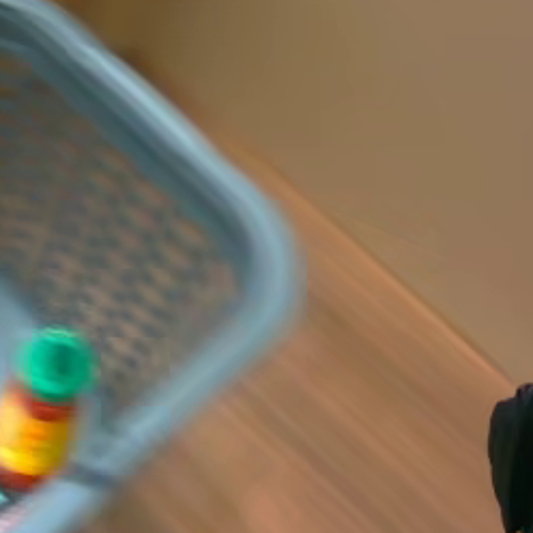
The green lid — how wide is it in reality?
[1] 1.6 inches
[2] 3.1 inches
1

